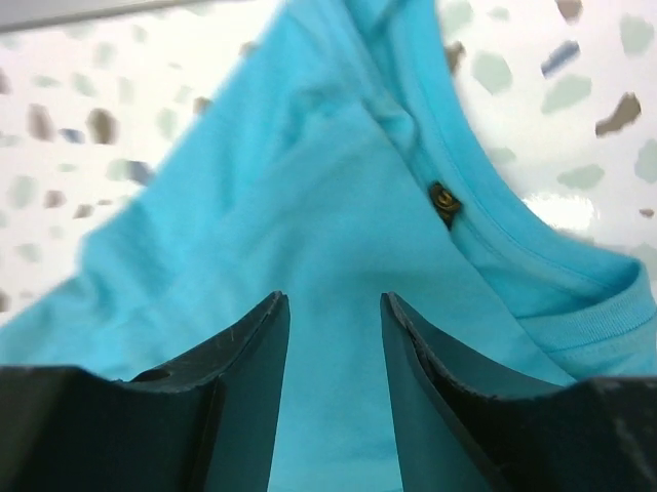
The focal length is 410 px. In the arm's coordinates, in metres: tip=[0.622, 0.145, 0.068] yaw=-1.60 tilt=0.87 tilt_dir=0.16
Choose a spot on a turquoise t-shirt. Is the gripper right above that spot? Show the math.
Turquoise t-shirt: pixel (293, 194)
Where the gripper would land: (351, 288)
Gap right in the image ≈ -0.025 m
Gap up in the image ≈ 0.043 m
Image right, in the arm's axes = (cos(yaw), sin(yaw)) = (cos(-1.60), sin(-1.60)) = (-0.029, -1.000)
Image up, in the arm's axes = (-sin(yaw), cos(yaw)) = (1.000, -0.029)
Move = gap right × image right + gap up × image up = -0.025 × (-0.029, -1.000) + 0.043 × (1.000, -0.029) = (0.044, 0.024) m
New position = tip + move = (0.622, 0.145) + (0.044, 0.024) = (0.666, 0.169) m
Distance to move = √(0.044² + 0.024²) = 0.050 m
Lined up (within 0.02 m)? 0.050 ≥ 0.02, so no
